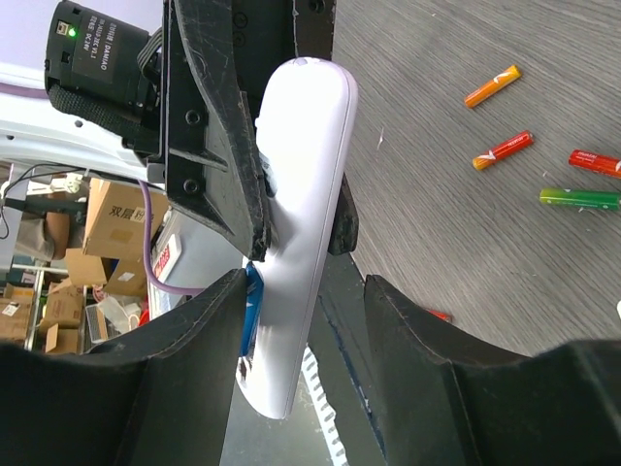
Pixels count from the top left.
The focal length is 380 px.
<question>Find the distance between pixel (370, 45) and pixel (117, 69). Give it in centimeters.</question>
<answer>They're about 30.2cm apart.</answer>
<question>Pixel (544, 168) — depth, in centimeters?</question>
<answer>25.6cm, roughly.</answer>
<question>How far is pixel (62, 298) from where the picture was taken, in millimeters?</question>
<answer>3574mm or so.</answer>
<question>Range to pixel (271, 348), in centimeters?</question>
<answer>About 14.3cm.</answer>
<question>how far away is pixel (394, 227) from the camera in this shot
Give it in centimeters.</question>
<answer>Pixel (394, 227) sits about 35.2cm away.</answer>
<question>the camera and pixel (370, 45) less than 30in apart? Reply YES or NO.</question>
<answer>YES</answer>
